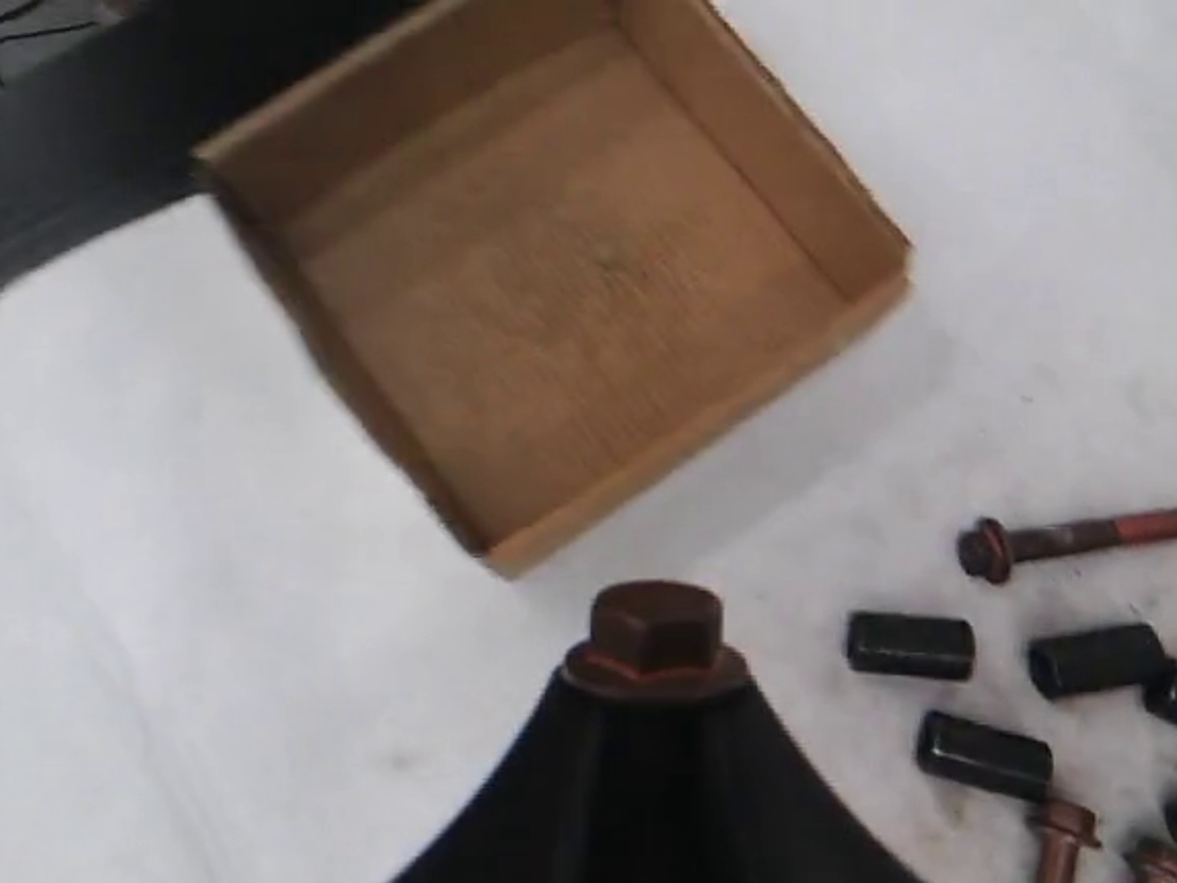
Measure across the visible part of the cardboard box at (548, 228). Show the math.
Actual size: about 16.9 cm
Endpoints: (333, 380), (765, 75)
Size in the image = sqrt((765 - 333)^2 + (380 - 75)^2) = 529 px
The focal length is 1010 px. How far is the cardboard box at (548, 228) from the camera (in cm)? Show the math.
Depth = focal length * actual size / size in the image = 1010 * 16.9 / 529 = 32.3 cm
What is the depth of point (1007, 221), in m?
0.350
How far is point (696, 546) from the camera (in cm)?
32.0
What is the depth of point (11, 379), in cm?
32.9
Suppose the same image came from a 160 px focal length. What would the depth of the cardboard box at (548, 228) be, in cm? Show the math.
Depth = focal length * actual size / size in the image = 160 * 16.9 / 529 = 5.1 cm
